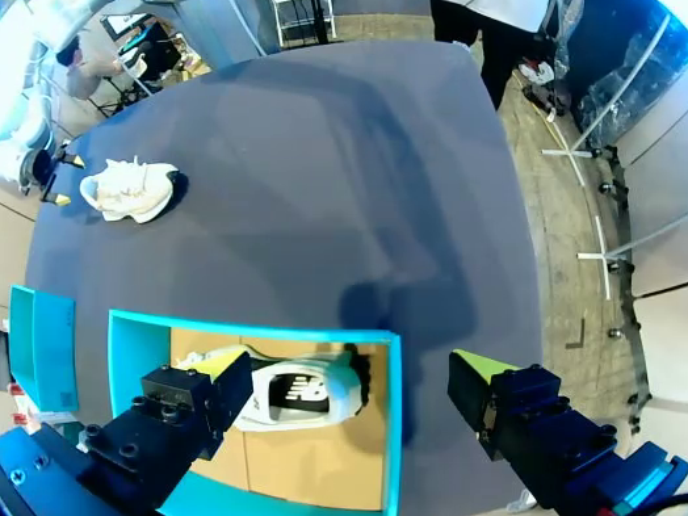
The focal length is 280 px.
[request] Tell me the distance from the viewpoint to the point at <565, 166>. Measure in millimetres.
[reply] 1182
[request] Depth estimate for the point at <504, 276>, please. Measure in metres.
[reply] 0.361
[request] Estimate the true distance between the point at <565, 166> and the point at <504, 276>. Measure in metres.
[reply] 1.455
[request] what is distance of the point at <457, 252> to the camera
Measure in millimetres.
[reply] 380
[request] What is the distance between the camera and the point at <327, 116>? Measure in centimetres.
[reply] 47.1
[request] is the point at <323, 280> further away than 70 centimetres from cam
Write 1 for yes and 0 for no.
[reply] 0
